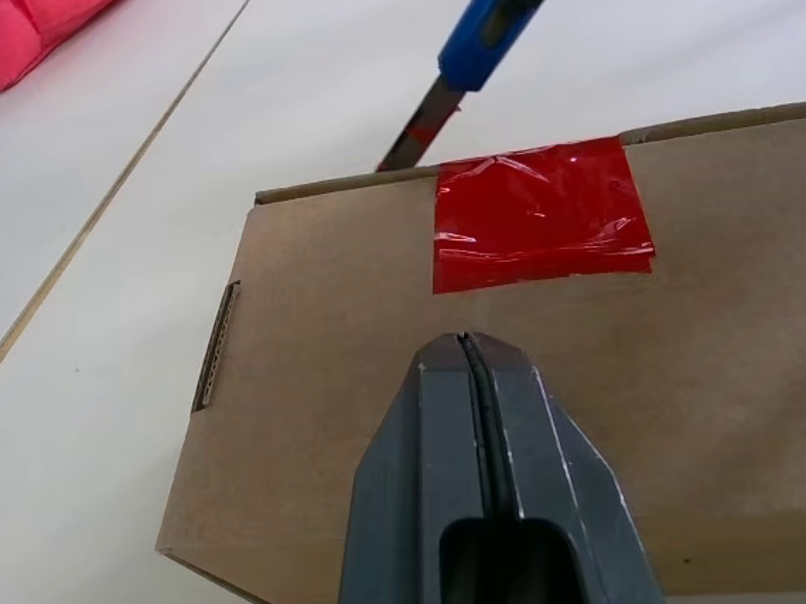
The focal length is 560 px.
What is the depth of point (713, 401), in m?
0.09
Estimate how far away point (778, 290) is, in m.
0.10
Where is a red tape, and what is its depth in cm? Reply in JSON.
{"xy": [556, 210], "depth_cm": 12.2}
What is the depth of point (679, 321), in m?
0.10
